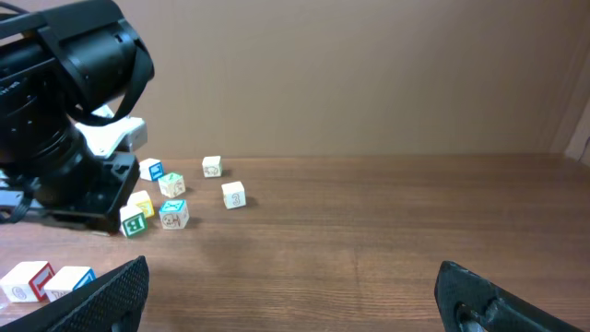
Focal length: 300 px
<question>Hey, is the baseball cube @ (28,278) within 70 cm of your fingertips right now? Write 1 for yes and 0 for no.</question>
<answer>1</answer>
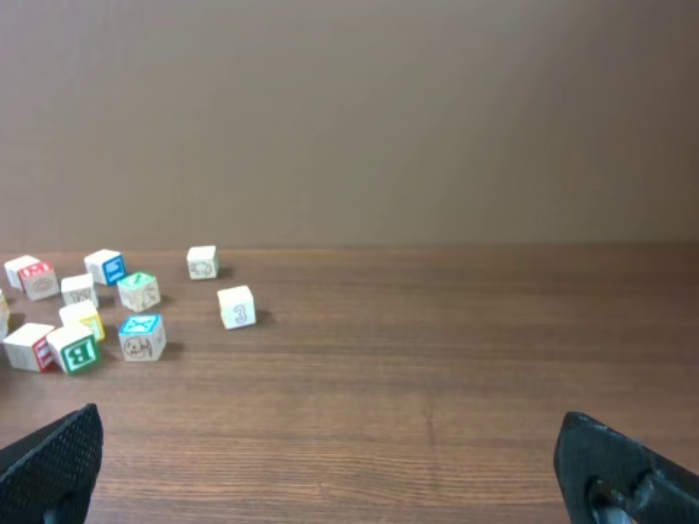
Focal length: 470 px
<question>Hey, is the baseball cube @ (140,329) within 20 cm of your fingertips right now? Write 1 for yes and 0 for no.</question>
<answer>0</answer>
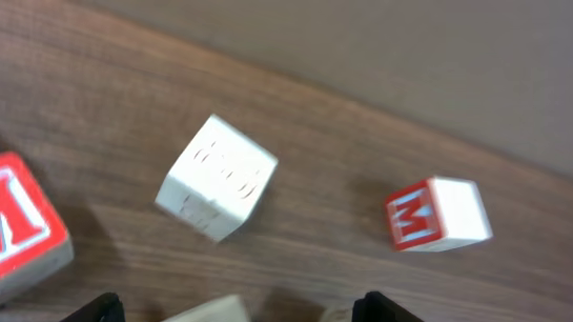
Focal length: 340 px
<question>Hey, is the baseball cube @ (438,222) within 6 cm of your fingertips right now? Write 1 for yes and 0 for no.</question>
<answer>0</answer>
